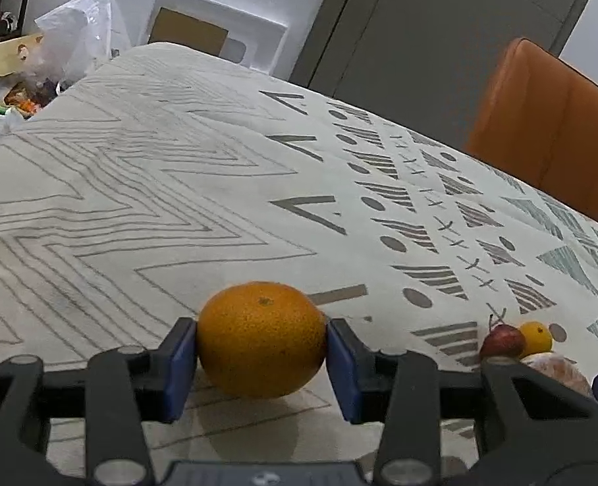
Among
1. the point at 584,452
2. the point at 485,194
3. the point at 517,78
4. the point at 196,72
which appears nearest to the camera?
the point at 584,452

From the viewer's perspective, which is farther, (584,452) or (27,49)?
(27,49)

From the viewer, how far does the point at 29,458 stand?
57 mm

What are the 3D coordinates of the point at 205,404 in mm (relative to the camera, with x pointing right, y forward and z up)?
(-32, 161, -56)

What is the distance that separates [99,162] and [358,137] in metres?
0.244

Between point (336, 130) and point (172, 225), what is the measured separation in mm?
225

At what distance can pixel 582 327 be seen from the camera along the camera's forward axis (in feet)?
1.042

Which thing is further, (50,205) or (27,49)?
(27,49)

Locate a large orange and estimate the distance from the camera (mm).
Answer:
[261, 340], 135 mm

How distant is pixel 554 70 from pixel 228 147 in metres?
0.717

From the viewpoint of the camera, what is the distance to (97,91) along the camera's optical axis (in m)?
0.304

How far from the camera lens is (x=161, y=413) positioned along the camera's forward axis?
0.100 m

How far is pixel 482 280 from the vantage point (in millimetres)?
301

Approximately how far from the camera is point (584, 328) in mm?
318

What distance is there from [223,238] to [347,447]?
0.115 m

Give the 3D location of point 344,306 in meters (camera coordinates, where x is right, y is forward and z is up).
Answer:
(0.021, 0.228, -0.030)

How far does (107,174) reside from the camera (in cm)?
23.6

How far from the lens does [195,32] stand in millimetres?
1508

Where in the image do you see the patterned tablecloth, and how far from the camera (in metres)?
(137, 195), 0.232 metres
